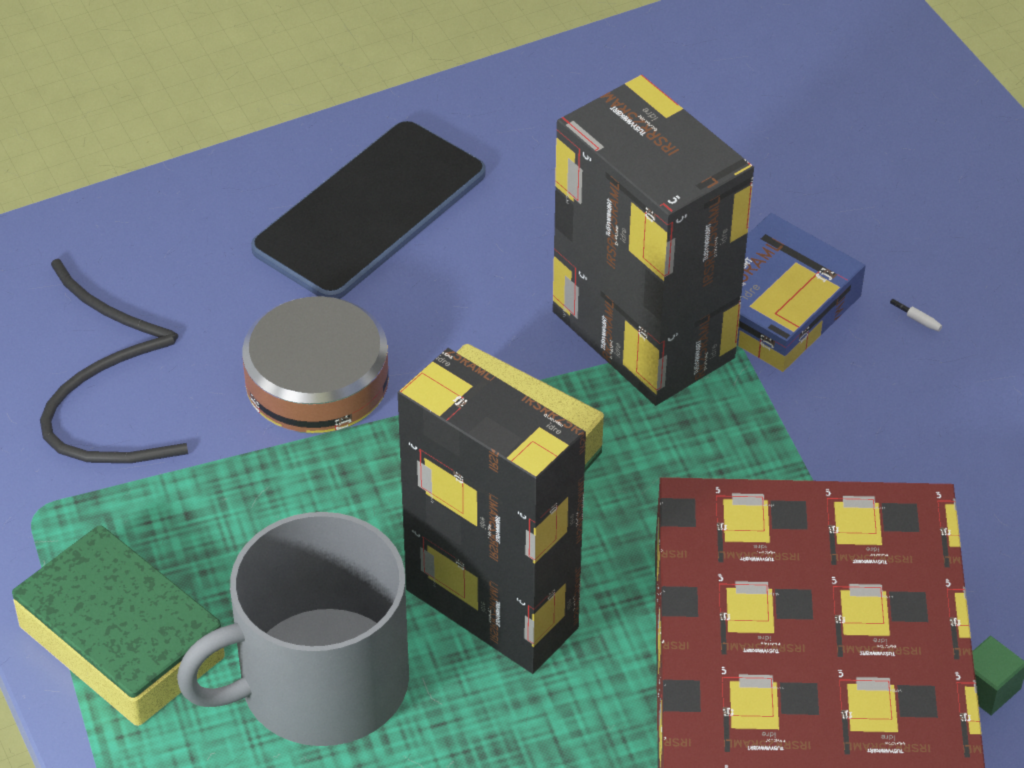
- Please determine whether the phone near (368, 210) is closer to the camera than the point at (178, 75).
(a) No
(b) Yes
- b
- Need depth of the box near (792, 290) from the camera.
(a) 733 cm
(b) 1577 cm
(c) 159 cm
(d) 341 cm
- c
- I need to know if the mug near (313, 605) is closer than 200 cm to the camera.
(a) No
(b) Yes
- b
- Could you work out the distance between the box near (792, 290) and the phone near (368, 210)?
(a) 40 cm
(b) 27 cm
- b
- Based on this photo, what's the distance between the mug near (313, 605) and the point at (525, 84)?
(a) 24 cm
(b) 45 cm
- b
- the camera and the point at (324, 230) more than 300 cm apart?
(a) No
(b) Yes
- a
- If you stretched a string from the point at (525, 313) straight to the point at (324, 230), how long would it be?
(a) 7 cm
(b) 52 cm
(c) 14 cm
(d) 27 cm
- c
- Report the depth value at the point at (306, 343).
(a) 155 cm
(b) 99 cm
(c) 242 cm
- a
